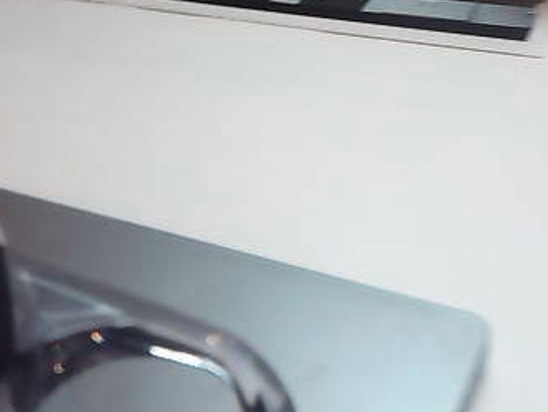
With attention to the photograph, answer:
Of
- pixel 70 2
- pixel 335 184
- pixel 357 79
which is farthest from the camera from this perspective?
pixel 70 2

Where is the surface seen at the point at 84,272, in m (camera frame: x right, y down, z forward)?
(-0.079, 0.028, 0.331)

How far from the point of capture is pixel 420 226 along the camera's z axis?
0.348 meters

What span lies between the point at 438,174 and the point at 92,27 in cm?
29.3

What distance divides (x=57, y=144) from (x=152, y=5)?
0.161m

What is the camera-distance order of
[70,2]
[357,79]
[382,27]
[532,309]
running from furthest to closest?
[70,2], [382,27], [357,79], [532,309]

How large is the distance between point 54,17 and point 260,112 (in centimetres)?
21.3

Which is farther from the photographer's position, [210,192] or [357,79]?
[357,79]

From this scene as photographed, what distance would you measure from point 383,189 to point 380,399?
138 millimetres

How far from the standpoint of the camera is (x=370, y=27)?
0.493 meters

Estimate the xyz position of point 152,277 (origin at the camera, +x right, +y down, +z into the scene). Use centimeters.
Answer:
(-5.0, 3.0, 32.2)

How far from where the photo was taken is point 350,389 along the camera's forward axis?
26.4cm

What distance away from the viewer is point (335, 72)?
18.08 inches

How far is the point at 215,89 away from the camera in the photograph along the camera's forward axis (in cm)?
46.5

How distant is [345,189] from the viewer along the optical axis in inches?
14.86

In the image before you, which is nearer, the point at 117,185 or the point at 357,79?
the point at 117,185

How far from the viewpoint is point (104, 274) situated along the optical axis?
0.329 meters

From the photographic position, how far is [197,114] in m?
0.448

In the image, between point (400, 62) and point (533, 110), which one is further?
point (400, 62)

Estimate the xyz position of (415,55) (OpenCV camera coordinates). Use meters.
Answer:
(0.087, -0.093, 0.461)

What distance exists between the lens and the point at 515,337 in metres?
0.292

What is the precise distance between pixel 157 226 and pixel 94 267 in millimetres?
53

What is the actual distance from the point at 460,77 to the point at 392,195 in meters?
0.110
